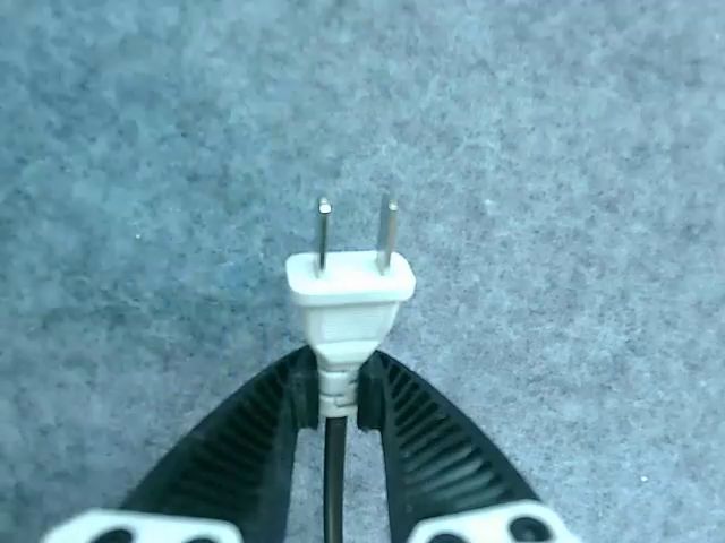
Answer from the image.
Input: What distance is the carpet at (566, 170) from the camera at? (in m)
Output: Approximately 0.145m
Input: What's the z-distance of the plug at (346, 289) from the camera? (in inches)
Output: Approximately 4.0in
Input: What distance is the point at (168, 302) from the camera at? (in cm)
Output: Approximately 13.7cm
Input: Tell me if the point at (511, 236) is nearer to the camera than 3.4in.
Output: Nope
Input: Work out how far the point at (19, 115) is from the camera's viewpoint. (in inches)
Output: Approximately 5.1in
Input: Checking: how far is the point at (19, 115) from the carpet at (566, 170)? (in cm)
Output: Approximately 14.6cm
